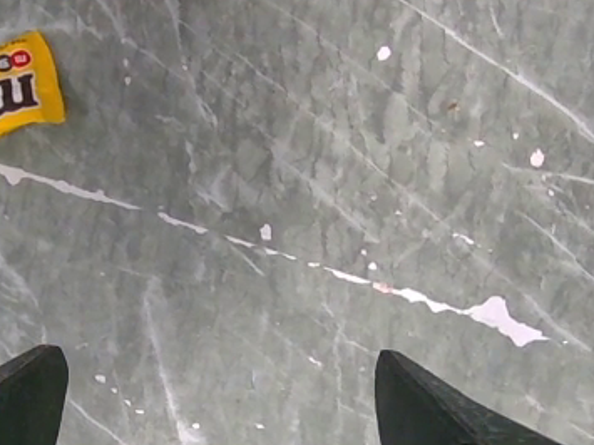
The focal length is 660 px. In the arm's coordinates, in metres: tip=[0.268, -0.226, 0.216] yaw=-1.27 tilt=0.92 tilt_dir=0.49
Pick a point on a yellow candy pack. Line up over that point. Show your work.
Yellow candy pack: pixel (5, 91)
Spot straight below the gripper: (348, 332)
Error right in the image ≈ -0.192 m
Error up in the image ≈ 0.137 m
Image right, in the arm's axes = (cos(yaw), sin(yaw)) = (cos(-1.27), sin(-1.27)) = (0.296, -0.955)
Image up, in the arm's axes = (-sin(yaw), cos(yaw)) = (0.955, 0.296)
Move = error right × image right + error up × image up = -0.192 × (0.296, -0.955) + 0.137 × (0.955, 0.296) = (0.074, 0.224) m
Target = tip + move = (0.268, -0.226) + (0.074, 0.224) = (0.342, -0.002) m
Distance to move = √(0.074² + 0.224²) = 0.236 m
Already lined up (within 0.02 m)? 0.236 ≥ 0.02, so no
